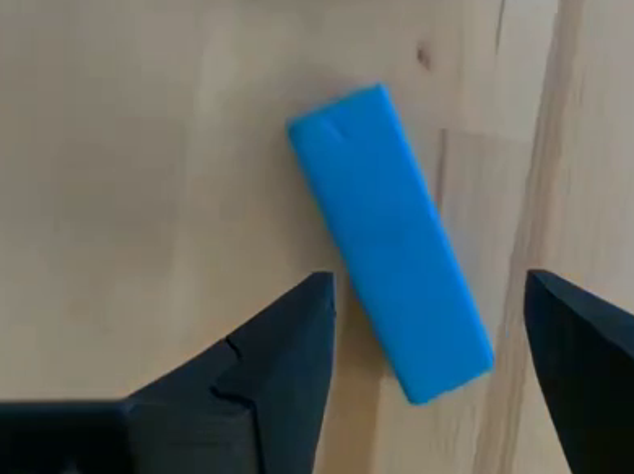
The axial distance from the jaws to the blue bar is 18 mm.
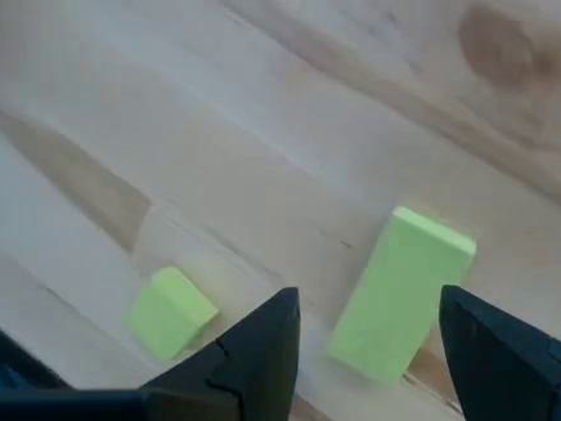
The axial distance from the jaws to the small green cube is 65 mm.
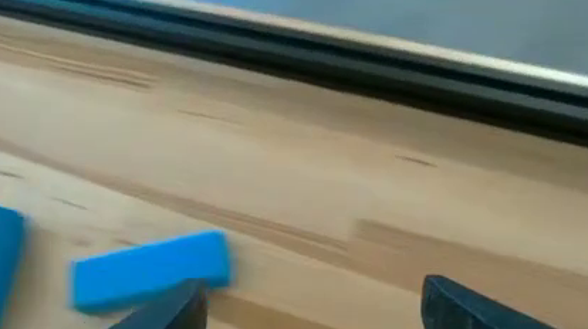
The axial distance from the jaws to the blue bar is 100 mm.
